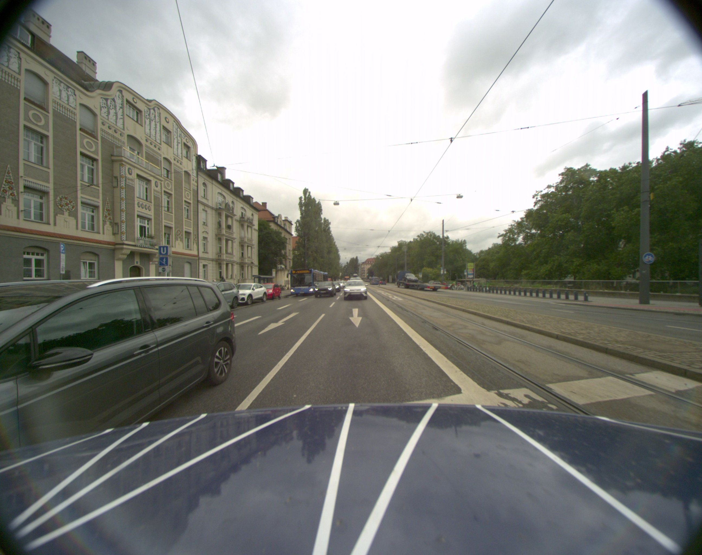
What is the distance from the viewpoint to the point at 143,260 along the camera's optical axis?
23.9 metres

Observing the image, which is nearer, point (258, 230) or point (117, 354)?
point (117, 354)

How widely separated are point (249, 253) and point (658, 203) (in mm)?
63875

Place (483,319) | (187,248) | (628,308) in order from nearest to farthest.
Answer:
(483,319), (628,308), (187,248)

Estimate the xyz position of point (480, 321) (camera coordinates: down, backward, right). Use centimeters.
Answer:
(144, -869, 450)

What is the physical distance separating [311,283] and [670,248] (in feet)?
150

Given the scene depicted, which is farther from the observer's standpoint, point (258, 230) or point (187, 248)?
point (258, 230)

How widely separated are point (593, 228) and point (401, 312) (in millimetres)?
49053

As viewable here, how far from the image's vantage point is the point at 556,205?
59098 millimetres

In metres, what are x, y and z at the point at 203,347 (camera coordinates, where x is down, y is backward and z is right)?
(0.88, -3.28, -1.99)

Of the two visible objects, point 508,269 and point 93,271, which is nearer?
point 93,271

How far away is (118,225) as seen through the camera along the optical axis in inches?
829

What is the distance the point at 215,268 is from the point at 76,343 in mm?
38445

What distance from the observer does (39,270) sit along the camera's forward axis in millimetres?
17707

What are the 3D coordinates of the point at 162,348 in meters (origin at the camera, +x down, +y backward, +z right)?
(0.74, -2.67, -2.06)

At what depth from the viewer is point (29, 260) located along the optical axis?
16027mm

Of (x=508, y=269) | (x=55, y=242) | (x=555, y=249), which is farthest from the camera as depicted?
(x=508, y=269)

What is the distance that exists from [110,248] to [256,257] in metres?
31.0

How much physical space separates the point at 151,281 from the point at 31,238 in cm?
974

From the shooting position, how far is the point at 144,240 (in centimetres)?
2263

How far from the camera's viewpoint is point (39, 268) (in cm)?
1771

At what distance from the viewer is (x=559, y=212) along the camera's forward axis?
162 ft

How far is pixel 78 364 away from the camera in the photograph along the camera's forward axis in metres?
2.25
